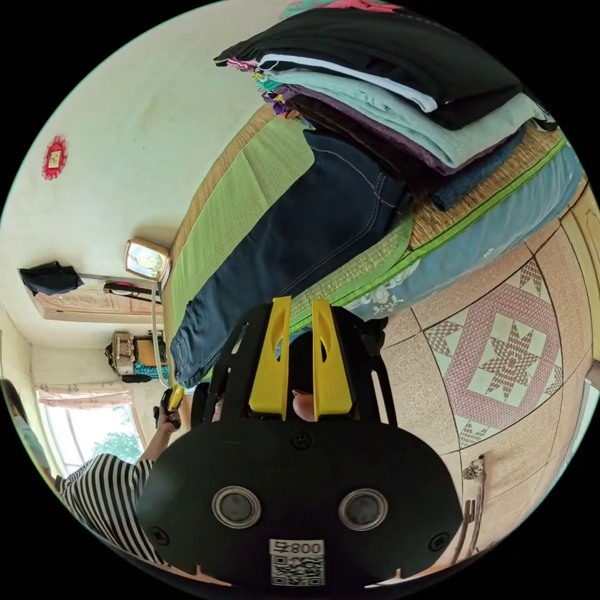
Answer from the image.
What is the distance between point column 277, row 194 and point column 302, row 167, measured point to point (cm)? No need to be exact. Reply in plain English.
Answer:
Roughly 9 cm in a straight line.
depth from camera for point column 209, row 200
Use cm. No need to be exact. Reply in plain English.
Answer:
65 cm.
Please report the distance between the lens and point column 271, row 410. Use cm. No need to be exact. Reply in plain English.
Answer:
Somewhere near 6 cm.
